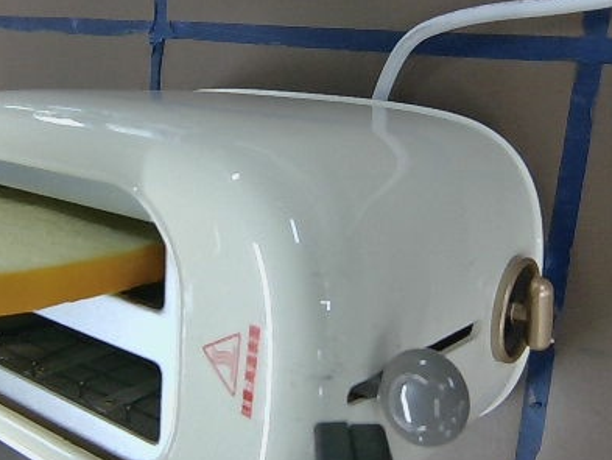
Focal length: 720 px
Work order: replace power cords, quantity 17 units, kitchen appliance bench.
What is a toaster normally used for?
It is used for browning slices of bread with heat.

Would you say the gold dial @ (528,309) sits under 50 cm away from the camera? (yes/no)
Yes.

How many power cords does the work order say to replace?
The work order says to replace 17 units.

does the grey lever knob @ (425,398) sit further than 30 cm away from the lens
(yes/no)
No.

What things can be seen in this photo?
A cream toaster with a slice of bread in it, a grey lever knob, a gold dial, a red warning mark, a white cord, blue tape and dark gripper tips are in view.

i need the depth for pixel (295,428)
Approx. 18.1 cm.

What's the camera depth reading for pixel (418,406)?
Approx. 17.9 cm.

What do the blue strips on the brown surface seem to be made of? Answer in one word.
Tape

